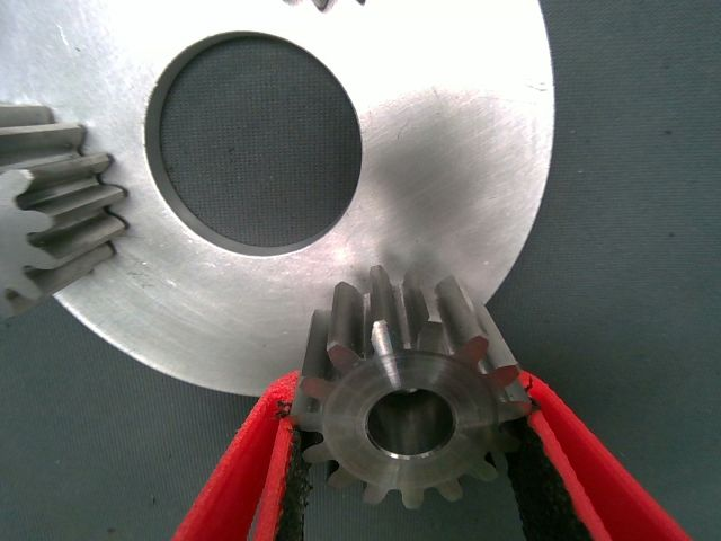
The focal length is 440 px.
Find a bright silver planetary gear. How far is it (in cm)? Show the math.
Pixel: (381, 366)
Edge pixels: (303, 366), (525, 415)
Span in the image = √((525 - 303)² + (415 - 366)²) = 227 px
Actual span ≈ 4.0 cm
Depth = focal length × actual span / span in the image = 440 × 4.0 / 227 = 7.8 cm
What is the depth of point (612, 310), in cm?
11.9
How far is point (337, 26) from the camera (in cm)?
8.8
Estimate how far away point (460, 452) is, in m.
0.078
